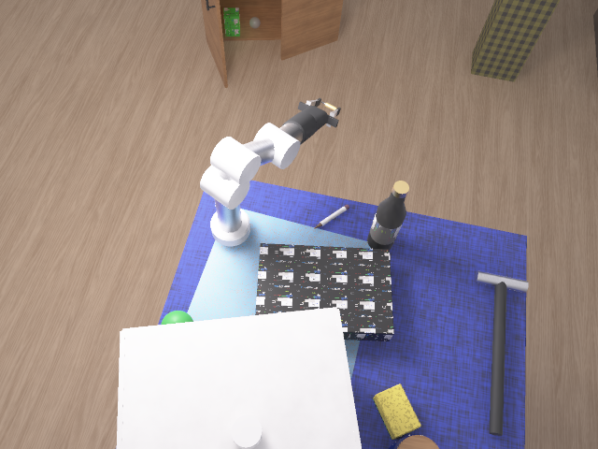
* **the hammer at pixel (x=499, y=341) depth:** 112.9 cm.
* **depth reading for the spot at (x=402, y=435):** 102.6 cm.
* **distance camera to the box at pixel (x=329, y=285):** 113.8 cm.
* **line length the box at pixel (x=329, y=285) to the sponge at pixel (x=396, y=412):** 27.7 cm.
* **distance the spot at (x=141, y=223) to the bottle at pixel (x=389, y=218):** 145.3 cm.
